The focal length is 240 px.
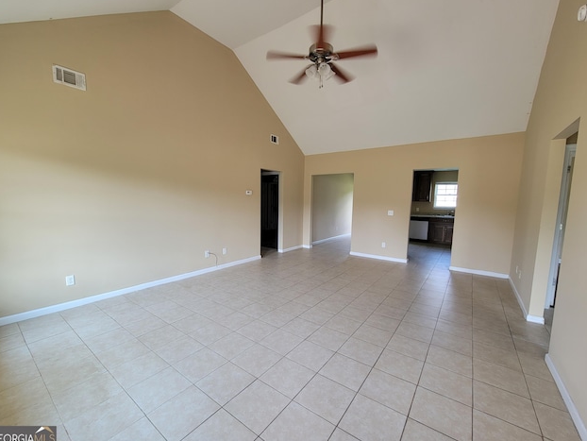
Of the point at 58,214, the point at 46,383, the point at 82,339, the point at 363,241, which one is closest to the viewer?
the point at 46,383

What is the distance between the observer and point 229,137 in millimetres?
4643

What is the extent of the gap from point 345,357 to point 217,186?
11.8 feet

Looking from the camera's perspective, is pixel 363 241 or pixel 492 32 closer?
pixel 492 32

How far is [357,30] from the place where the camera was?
335cm

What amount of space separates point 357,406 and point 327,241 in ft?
21.1

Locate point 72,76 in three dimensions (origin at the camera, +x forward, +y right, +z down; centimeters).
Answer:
(277, -262, -171)

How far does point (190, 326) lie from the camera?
259 centimetres

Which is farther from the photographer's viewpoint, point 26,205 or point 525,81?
point 525,81

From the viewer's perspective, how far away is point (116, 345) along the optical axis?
2235mm

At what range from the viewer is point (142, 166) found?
3455mm

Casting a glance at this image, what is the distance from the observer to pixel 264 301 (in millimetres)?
3258

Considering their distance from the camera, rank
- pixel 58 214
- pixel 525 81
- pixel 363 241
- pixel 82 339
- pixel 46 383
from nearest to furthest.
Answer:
1. pixel 46 383
2. pixel 82 339
3. pixel 58 214
4. pixel 525 81
5. pixel 363 241

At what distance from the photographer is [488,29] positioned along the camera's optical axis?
9.70 feet

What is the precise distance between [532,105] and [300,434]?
521cm

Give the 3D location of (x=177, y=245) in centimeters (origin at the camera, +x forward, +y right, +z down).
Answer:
(397, -196, 42)

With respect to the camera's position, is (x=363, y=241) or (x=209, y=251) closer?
(x=209, y=251)

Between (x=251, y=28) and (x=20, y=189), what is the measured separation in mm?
3858

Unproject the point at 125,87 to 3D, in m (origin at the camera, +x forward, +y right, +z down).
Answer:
(3.22, -2.30, -1.83)

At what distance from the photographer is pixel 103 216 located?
122 inches

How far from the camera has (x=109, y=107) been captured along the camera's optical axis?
3.09 metres

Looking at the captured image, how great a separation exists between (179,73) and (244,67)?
4.90ft

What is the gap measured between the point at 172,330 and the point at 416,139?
5.47 m
